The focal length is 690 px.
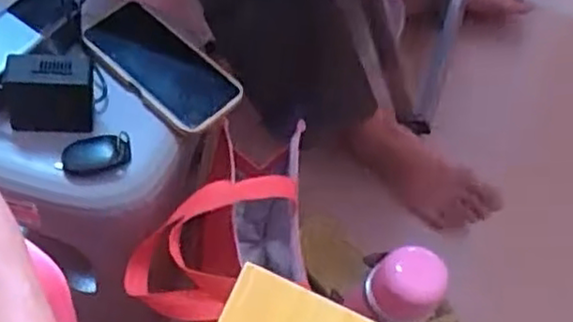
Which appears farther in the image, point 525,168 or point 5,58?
point 525,168

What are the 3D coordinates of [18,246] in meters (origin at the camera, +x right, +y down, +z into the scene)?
(-0.121, 0.039, 0.301)

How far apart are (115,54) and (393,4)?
16.67 inches

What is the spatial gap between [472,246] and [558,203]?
0.626 feet

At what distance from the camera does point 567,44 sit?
49.25 inches

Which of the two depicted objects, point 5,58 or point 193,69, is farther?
point 193,69

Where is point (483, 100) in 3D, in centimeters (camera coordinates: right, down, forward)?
(34.6, -10.9, 132.7)

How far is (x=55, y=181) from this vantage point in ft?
1.96

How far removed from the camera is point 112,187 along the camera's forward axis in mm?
608

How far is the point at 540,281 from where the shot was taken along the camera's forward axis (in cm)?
147.8

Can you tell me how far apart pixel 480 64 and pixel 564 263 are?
1.477 feet

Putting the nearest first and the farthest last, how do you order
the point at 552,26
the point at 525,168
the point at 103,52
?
1. the point at 103,52
2. the point at 552,26
3. the point at 525,168

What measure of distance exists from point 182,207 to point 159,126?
8.5 cm

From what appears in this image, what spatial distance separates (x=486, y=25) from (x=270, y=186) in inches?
29.44

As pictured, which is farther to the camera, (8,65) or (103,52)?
(103,52)

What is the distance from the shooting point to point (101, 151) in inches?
23.87

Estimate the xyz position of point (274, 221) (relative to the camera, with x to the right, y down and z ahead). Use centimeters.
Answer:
(-1.5, 6.4, 74.6)

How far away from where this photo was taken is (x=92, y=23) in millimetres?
689

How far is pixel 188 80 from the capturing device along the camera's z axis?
2.190ft

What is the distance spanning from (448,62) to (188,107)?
73.1 centimetres

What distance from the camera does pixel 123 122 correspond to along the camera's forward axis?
64.3cm

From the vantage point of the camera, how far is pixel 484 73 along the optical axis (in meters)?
1.30

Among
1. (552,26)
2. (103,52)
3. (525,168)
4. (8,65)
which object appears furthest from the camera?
(525,168)
